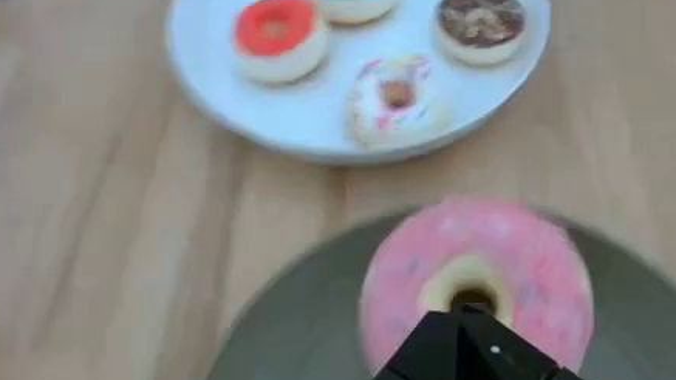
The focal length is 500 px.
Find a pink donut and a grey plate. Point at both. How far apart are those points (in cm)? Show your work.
Pink donut: at (481, 240), depth: about 17.9 cm
Grey plate: at (288, 373), depth: about 18.6 cm
Offset across the image: about 8.7 cm
Depth offset = 18.6 - 17.9 = 0.7 cm
Total distance = sqrt(offset across the image^2 + depth offset^2) = sqrt(8.7^2 + 0.7^2) = 8.7 cm
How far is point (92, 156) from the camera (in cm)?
24.7
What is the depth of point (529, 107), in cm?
25.6
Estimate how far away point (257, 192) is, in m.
0.235
